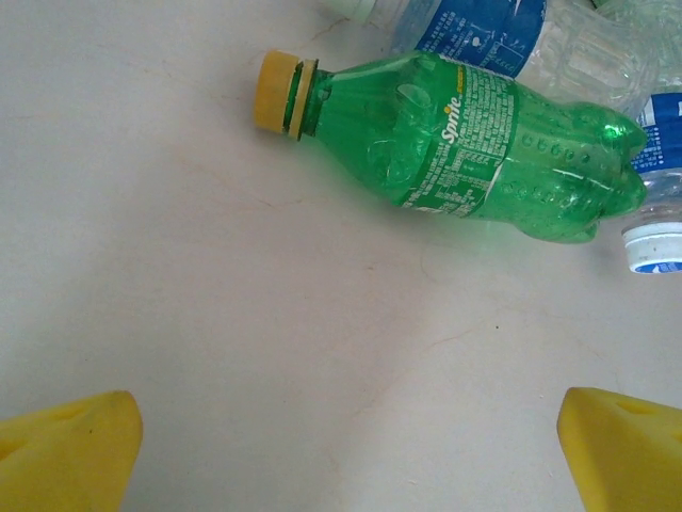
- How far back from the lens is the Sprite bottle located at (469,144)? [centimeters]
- It's about 14.9 cm away.
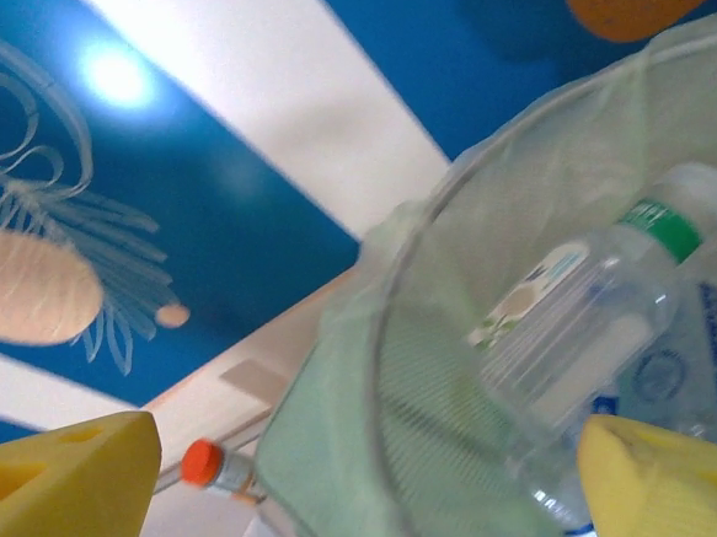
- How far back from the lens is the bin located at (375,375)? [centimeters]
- It's about 22.4 cm away.
